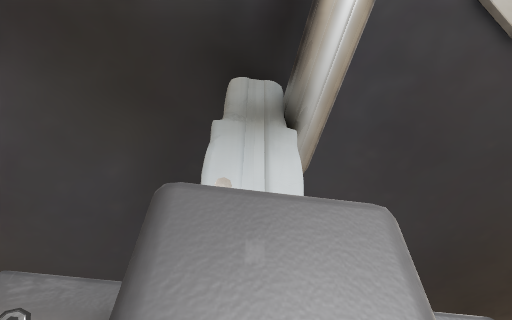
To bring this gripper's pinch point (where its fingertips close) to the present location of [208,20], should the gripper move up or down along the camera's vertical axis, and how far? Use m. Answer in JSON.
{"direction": "up", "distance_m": 0.037}

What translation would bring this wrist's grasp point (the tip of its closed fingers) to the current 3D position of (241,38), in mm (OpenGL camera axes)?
(-6, 31, -23)

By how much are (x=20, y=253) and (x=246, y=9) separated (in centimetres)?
23.8

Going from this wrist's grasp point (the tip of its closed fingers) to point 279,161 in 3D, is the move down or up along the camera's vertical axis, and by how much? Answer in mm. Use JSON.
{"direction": "down", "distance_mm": 26}

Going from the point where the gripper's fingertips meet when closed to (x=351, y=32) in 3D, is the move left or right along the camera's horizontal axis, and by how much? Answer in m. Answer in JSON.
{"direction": "right", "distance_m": 0.030}

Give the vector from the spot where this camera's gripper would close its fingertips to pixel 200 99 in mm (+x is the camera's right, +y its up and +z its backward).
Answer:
(-28, 6, -44)

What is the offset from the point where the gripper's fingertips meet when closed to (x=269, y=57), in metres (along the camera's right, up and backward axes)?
(0.007, 0.024, -0.031)

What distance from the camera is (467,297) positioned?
40.6 cm

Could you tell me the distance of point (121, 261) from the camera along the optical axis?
30.8cm

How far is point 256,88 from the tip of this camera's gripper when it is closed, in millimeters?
13

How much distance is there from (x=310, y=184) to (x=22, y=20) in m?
0.181

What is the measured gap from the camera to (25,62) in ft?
0.617

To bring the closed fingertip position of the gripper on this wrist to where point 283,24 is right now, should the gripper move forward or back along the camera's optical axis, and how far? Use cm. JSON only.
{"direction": "forward", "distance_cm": 2.0}

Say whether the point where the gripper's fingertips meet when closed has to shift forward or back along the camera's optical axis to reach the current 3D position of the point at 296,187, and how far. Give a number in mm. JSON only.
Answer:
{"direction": "back", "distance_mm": 61}

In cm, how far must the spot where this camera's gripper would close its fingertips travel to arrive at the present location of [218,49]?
4.1

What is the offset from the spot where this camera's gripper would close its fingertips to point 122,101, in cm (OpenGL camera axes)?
(-6.8, 0.4, -4.1)

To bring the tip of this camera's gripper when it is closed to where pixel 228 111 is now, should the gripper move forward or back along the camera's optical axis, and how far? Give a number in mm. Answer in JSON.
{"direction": "back", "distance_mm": 30}

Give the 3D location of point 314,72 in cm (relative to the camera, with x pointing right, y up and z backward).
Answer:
(1.9, 2.8, -13.1)

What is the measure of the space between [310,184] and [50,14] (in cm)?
17.3

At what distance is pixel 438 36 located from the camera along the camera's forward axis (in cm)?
19.8
